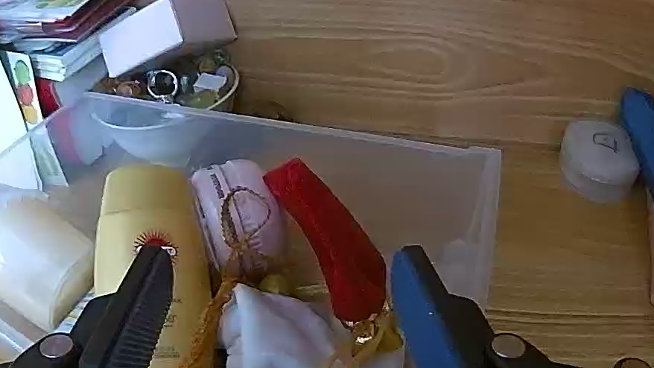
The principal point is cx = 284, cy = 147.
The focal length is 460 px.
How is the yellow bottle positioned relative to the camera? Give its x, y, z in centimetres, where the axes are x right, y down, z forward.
(-5.3, 3.5, 18.2)

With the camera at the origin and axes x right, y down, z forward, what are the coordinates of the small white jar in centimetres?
(21.5, 1.2, 25.4)

